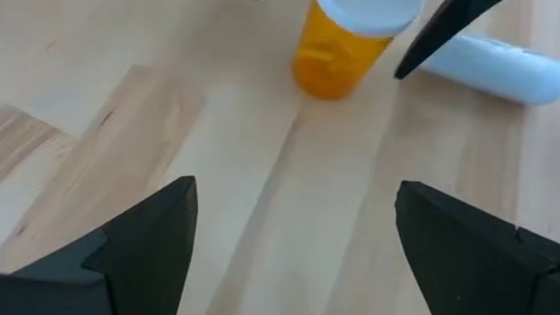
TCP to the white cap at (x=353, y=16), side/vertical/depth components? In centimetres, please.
right: 2.5 cm / up: 4.4 cm / forward: 5.8 cm

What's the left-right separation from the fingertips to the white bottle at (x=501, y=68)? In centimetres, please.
right: 11.9 cm

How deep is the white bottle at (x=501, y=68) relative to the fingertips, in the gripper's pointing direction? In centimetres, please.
11.1 cm

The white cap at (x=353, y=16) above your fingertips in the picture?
yes

